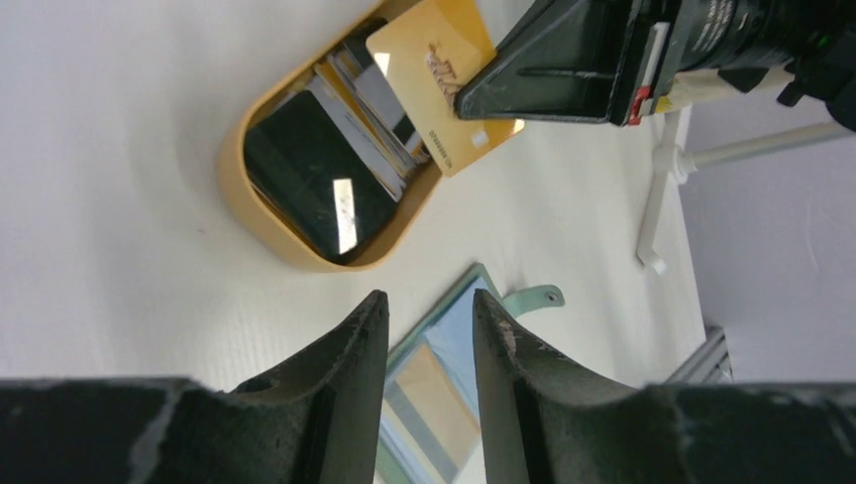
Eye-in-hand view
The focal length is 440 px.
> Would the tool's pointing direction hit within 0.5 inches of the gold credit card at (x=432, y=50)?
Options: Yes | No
No
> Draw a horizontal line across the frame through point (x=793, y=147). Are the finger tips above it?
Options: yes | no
no
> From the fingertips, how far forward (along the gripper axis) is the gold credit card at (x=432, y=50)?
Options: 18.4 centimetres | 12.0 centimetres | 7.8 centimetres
12.0 centimetres
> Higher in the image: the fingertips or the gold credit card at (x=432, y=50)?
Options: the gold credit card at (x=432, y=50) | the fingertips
the gold credit card at (x=432, y=50)
